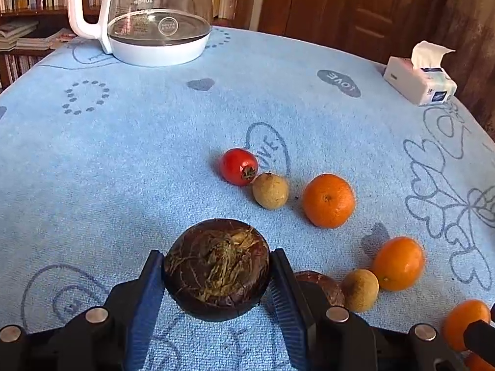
(1) If a waterline drawn on the image rose steadily from its bottom edge, which of the small round fruit near 360,284 or the orange near 327,198 would it reach last?
[a] the orange
[b] the small round fruit
Solution: a
(2) To slide the small round fruit near 360,284 toward the centre of the photo, which side of it should I push, left or right?
[a] left
[b] right
Solution: b
(3) Which of the image's two halves, left or right, should you print if you want the orange near 327,198 out of the print?
[a] right
[b] left
Solution: b
(4) Suppose the photo is turned upside down. Does the orange near 327,198 end up nearer the top than the small round fruit near 360,284?
[a] yes
[b] no
Solution: b
(5) Which horizontal direction in the camera image points from the red tomato near 237,163 toward the small round fruit near 360,284: left or right?
[a] left
[b] right
Solution: b
(6) If I poke the orange near 327,198 on its left side, will it slide toward the centre of the photo?
[a] yes
[b] no
Solution: b
